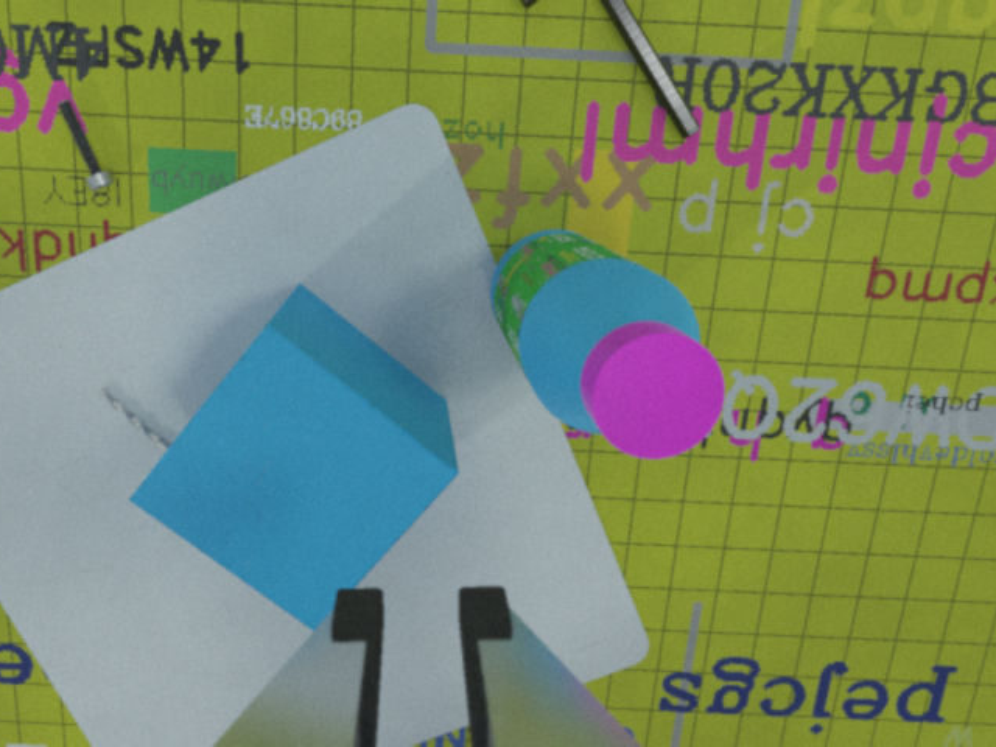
Measure the gap from the fingertips to point 81,210. A rough figure will do. ~23 centimeters
Compare the bottle and the drill bit: which is nearer the fingertips? The bottle
Am I closer to the hex key or to the box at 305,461? The box
how far r the fingers from the bolt
A rough figure will do. ~23 centimeters
